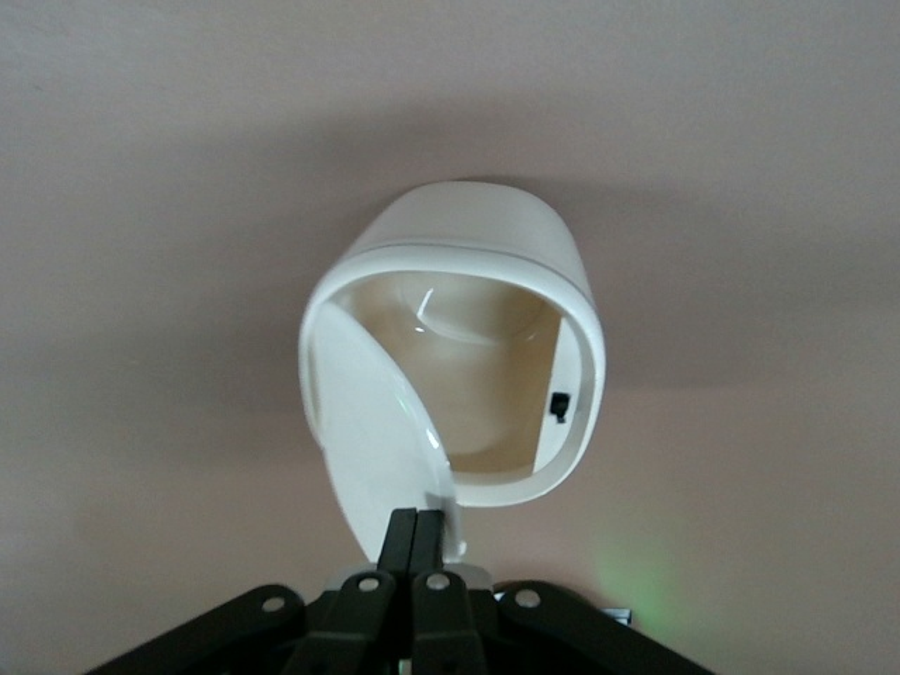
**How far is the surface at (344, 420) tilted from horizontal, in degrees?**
48 deg.

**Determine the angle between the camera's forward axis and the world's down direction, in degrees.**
32 deg.

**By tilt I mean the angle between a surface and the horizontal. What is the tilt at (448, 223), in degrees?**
86 deg.

